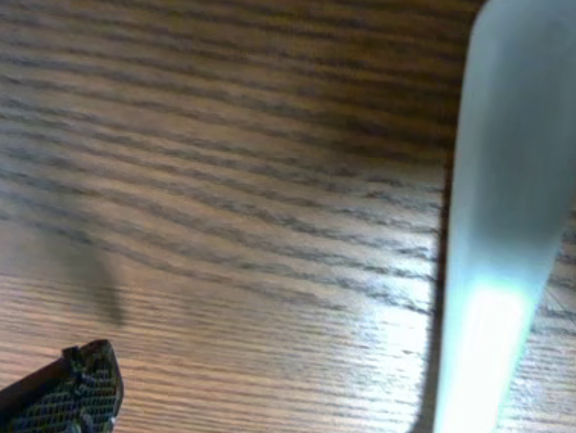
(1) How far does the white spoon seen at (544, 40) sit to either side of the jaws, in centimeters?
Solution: Right 2.7 cm.
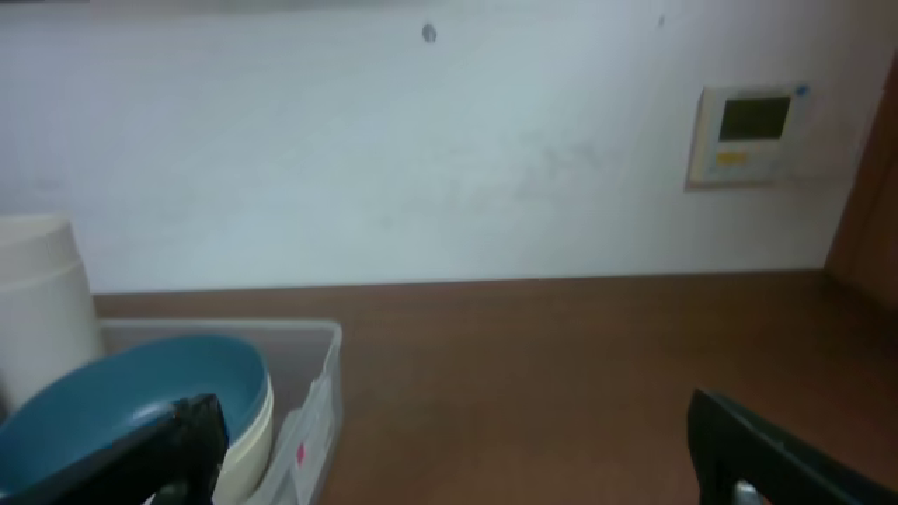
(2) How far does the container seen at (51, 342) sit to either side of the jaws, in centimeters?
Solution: Left 29.8 cm.
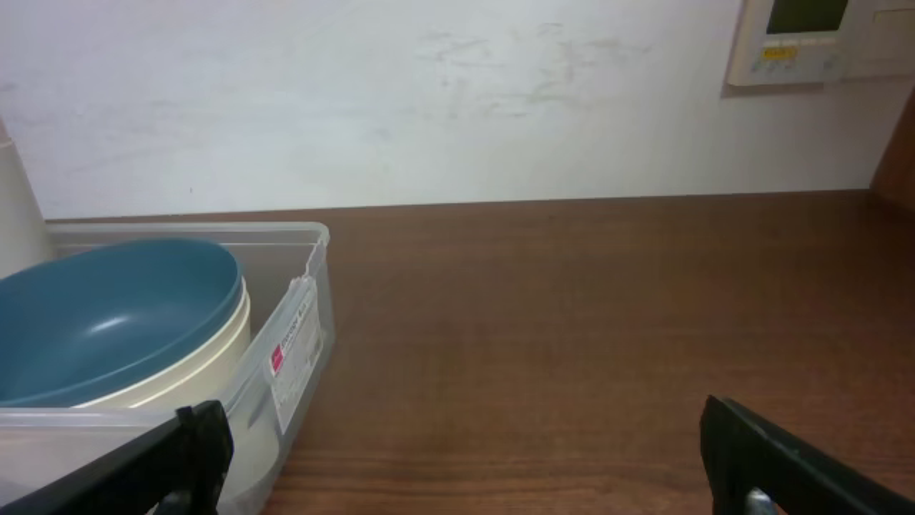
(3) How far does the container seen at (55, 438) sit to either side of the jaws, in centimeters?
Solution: Left 17.0 cm.
